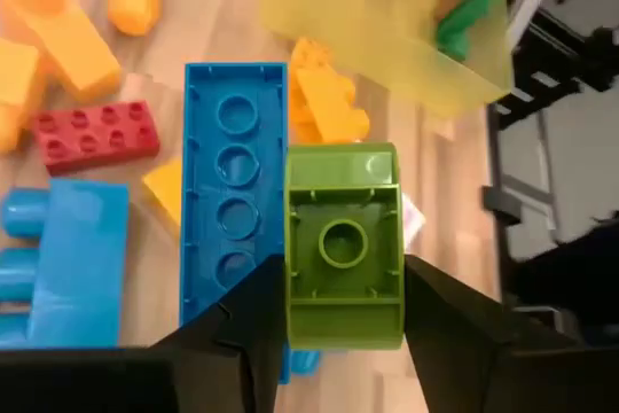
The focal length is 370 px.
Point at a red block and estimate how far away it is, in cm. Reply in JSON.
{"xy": [98, 131], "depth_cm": 22.2}
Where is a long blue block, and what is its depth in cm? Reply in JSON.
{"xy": [228, 182], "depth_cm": 12.9}
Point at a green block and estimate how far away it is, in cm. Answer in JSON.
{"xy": [341, 248], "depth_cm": 10.6}
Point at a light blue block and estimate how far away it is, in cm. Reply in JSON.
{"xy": [52, 275], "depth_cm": 18.0}
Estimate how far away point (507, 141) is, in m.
1.946
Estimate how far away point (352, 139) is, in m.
0.298
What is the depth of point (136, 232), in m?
0.231
